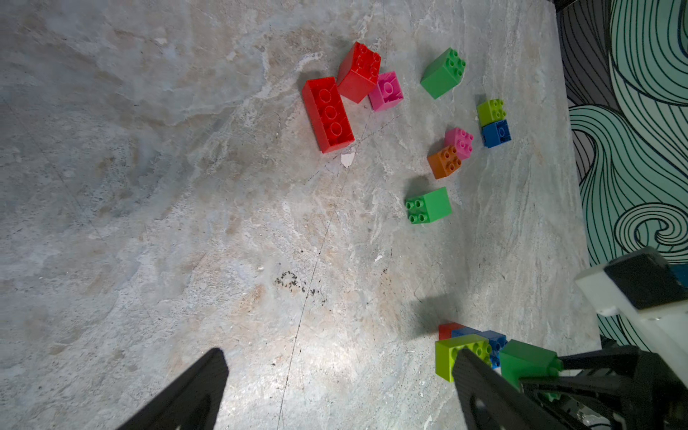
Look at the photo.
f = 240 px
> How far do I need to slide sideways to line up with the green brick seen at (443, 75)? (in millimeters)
It's 135 millimeters right.
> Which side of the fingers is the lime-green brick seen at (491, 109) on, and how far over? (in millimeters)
Should be 236 millimeters right.
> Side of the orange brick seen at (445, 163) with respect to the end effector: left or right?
It's right for the orange brick seen at (445, 163).
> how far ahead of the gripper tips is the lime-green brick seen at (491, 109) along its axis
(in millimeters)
It's 343 millimeters.
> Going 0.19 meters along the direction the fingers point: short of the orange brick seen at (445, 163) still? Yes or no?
Yes
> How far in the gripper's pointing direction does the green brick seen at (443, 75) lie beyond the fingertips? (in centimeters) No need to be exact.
Close to 30 centimeters.
